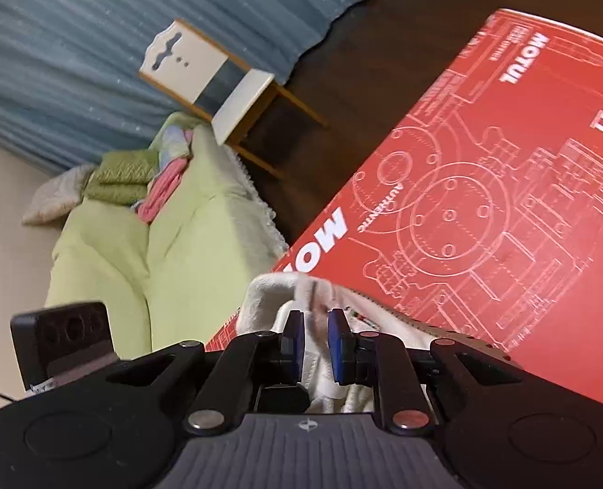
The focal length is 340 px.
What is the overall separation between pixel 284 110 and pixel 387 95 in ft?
2.738

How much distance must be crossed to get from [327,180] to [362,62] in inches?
29.98

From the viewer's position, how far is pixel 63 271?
3.905ft

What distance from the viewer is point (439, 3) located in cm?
139.4

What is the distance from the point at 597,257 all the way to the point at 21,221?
7.473 feet

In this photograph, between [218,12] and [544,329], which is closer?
[544,329]

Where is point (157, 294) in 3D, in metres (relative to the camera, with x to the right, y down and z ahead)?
(-0.615, 0.213, 1.370)

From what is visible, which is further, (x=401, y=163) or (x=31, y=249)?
(x=31, y=249)

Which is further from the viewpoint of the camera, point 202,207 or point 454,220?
point 202,207

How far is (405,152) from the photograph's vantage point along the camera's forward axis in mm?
356

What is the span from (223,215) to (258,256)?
8.94 inches

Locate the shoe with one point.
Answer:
(386,315)

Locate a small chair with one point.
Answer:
(220, 80)

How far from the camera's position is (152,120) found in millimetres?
2049

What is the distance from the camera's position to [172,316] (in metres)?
1.187

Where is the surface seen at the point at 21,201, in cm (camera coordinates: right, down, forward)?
(-174.0, -25.9, 159.7)

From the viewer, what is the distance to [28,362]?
0.168m

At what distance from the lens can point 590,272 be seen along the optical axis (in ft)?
0.608

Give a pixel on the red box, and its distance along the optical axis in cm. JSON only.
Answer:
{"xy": [520, 204], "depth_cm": 24.4}

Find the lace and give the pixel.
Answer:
(315,297)

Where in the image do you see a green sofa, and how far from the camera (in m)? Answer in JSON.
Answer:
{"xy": [127, 260], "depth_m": 1.490}

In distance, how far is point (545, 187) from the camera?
0.231 m
